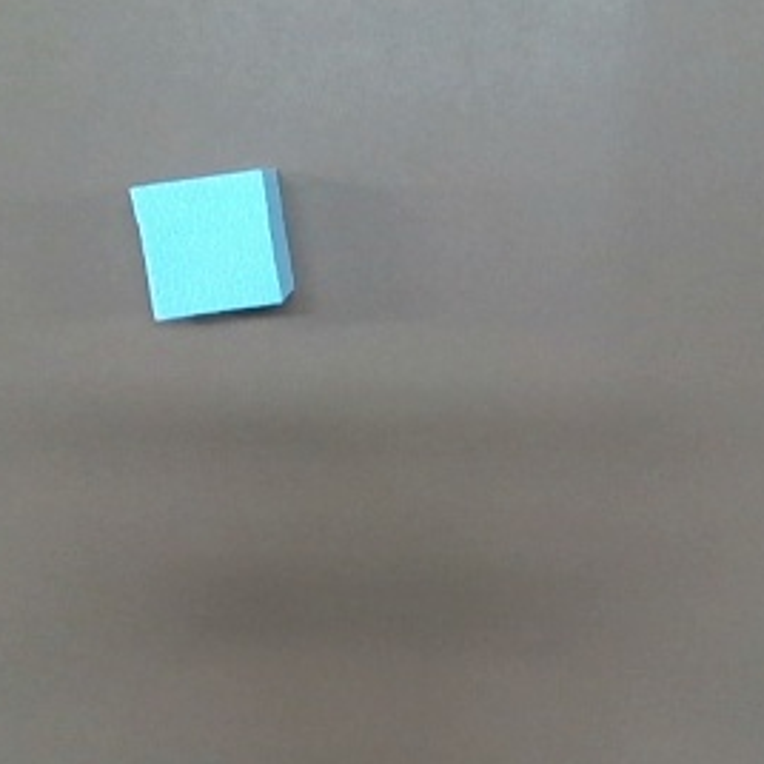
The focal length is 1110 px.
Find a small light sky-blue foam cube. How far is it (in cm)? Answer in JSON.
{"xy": [212, 235], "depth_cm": 49.9}
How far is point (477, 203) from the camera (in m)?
0.543
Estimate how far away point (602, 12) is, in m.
0.518
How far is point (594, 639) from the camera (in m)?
0.607
